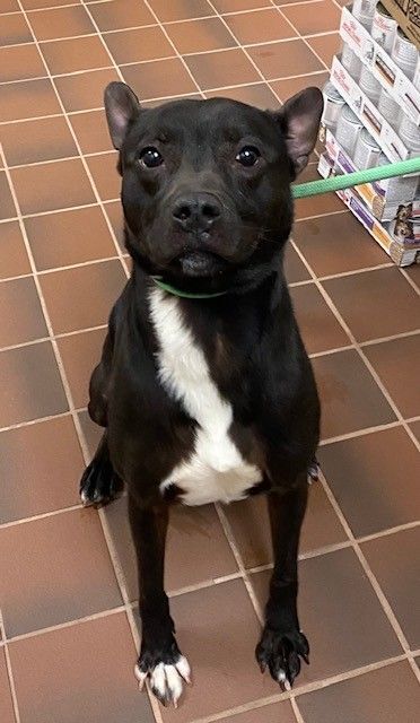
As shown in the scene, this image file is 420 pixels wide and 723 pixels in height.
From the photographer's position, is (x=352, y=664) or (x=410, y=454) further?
(x=410, y=454)

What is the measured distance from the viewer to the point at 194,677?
62.1 inches

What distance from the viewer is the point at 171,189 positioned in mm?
1114

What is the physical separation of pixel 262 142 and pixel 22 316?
1216 millimetres

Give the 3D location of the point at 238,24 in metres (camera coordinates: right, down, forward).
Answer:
(0.12, -1.36, 3.28)

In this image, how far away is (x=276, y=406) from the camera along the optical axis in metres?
1.29

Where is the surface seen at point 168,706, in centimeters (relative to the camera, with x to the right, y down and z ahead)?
(-8, 65, 153)

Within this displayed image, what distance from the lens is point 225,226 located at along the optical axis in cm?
107

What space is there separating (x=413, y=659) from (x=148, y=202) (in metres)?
1.03

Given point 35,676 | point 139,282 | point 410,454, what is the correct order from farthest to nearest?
point 410,454
point 35,676
point 139,282

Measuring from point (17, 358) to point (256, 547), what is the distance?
0.83m

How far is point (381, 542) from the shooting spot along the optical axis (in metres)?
1.76

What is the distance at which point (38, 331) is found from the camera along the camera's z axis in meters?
2.20

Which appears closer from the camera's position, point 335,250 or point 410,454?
point 410,454

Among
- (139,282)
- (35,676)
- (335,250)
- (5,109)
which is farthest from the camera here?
(5,109)

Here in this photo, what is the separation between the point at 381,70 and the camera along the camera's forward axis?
226 centimetres

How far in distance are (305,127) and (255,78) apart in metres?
1.84

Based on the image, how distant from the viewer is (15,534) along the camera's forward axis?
1793mm

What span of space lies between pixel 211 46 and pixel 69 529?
2.11 m

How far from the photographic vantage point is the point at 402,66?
7.09ft

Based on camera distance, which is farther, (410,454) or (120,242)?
(120,242)

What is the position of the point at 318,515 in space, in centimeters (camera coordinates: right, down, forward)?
(24, 34, 181)

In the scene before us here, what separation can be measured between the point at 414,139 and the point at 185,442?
4.12ft
